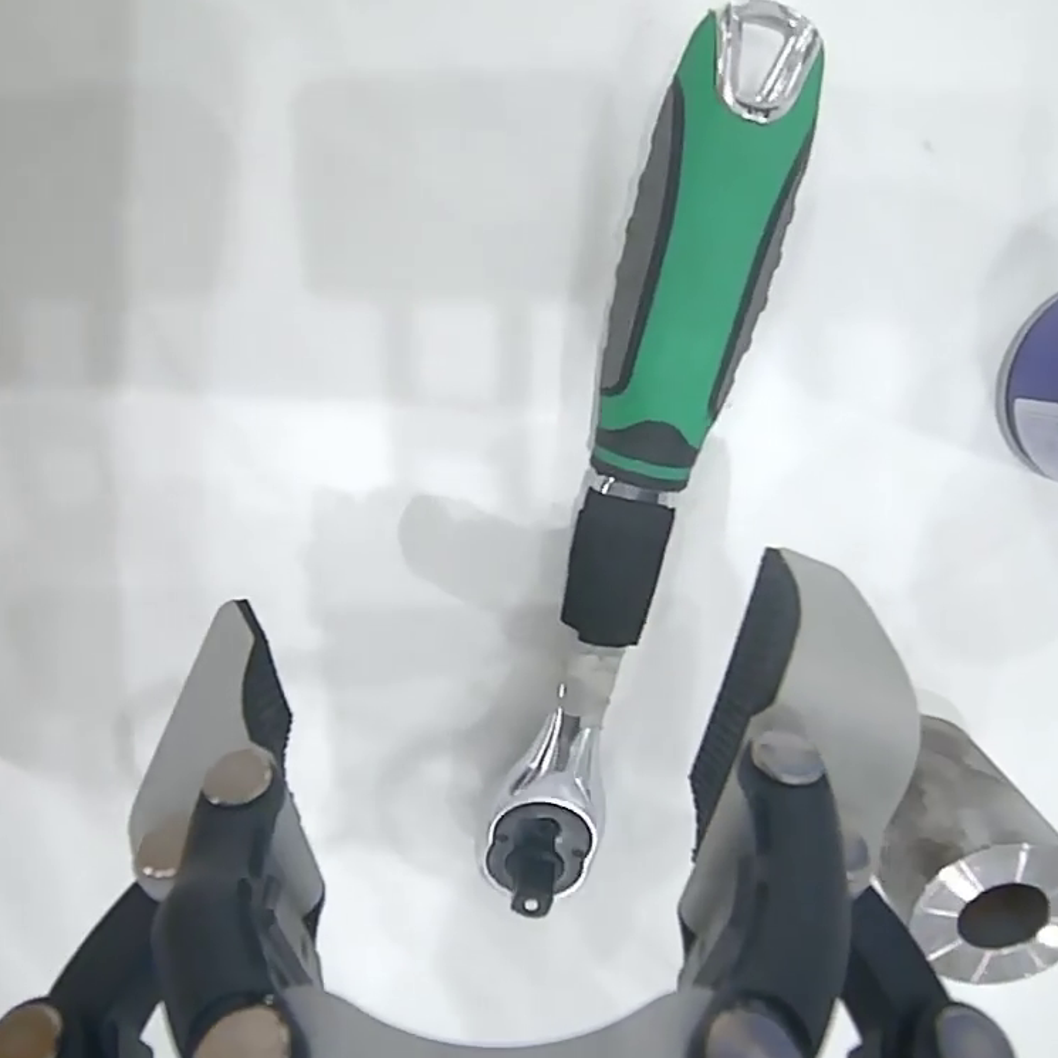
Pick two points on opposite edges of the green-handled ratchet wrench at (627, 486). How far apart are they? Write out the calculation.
True size ≈ 19.6 cm
Endpoints: (507, 890), (773, 2)
Apparent size = √((773 − 507)² + (890 − 2)²) = 927 px
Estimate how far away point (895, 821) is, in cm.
15.0
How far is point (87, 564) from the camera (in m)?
0.188
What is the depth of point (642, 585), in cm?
15.1
